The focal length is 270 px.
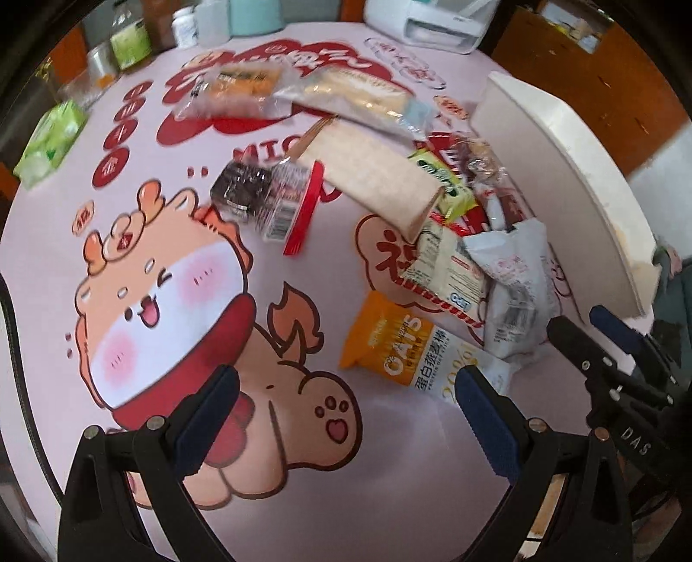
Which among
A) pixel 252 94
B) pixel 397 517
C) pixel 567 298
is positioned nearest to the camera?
pixel 397 517

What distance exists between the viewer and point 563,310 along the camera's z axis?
0.697 ft

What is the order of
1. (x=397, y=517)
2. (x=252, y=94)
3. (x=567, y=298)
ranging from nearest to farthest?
(x=397, y=517)
(x=252, y=94)
(x=567, y=298)

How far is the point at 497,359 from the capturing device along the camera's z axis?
163 millimetres

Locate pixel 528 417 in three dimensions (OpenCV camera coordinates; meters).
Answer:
(0.162, 0.109, 0.173)

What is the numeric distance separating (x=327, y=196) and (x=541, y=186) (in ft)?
0.754

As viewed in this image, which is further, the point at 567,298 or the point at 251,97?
the point at 567,298

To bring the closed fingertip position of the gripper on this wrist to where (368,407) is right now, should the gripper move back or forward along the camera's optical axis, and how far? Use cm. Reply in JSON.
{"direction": "forward", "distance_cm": 3.2}

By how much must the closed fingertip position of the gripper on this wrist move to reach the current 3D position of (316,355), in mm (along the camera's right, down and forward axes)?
(-18, 5, 37)

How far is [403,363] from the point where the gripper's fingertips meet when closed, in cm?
4.4

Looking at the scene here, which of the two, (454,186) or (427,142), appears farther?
(427,142)

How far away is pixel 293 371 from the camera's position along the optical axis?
6.40 inches

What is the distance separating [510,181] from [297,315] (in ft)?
0.933

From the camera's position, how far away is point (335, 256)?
0.190 meters

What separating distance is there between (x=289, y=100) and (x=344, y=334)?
221mm

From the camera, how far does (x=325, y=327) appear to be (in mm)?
174

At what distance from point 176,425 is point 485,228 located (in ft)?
0.875

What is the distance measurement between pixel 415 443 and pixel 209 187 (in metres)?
0.256

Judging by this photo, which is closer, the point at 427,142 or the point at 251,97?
the point at 251,97

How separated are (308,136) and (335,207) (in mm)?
73

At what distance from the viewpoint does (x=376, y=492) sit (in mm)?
144

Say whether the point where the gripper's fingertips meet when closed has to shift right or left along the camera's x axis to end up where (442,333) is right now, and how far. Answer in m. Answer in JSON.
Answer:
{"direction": "right", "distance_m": 0.064}

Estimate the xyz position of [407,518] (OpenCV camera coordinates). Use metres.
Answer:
(0.046, 0.165, 0.139)

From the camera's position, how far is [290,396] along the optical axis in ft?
0.517

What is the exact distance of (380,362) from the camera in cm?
15.3

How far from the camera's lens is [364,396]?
0.539ft

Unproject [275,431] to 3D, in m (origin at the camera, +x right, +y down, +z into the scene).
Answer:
(-0.043, 0.088, 0.149)
